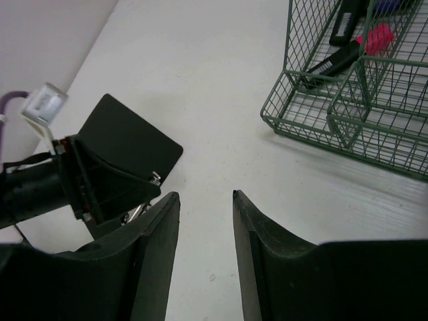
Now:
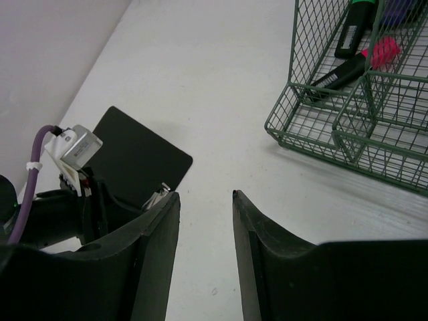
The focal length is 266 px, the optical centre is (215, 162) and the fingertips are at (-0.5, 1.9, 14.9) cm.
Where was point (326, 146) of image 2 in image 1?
[321, 132]
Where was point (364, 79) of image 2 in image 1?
[358, 64]
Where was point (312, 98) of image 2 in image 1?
[307, 86]
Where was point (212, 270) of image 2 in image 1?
[210, 257]
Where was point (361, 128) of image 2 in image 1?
[355, 114]
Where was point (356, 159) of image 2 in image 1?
[350, 144]
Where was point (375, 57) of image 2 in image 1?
[369, 43]
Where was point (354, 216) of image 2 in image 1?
[348, 200]
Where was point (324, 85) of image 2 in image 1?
[319, 73]
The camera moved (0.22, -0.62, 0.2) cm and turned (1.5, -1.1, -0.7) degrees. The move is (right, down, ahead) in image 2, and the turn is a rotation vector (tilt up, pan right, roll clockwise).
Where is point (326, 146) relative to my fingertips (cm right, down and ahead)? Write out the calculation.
Same point in image 1: (321, 132)
Lens distortion: small
With the camera's turn undone = (321, 132) rotated by (-1.5, 1.1, 0.7) degrees = (327, 140)
Shift in y = 140 − 146 = -6 px, too small to triangulate
Depth ≈ 25.7 cm
Right of the camera ≈ 10.9 cm
Down from the camera ≈ -1.6 cm
Offset = (right, down, depth) − fingertips = (10.9, -1.6, 25.7) − (-0.5, 1.9, 14.9) = (11.4, -3.5, 10.8) cm
Would closing now pinch that exact spot? no
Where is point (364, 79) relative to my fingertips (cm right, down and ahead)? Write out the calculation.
Same point in image 1: (358, 64)
Lens distortion: small
With the camera's turn undone = (358, 64) rotated by (-1.5, 1.1, 0.7) degrees = (364, 73)
Shift in y = 73 − 79 = -6 px, too small to triangulate
Depth ≈ 22.1 cm
Right of the camera ≈ 12.6 cm
Down from the camera ≈ -7.0 cm
Offset = (right, down, depth) − fingertips = (12.6, -7.0, 22.1) − (-0.5, 1.9, 14.9) = (13.1, -8.9, 7.2) cm
Would closing now pinch that exact spot? no
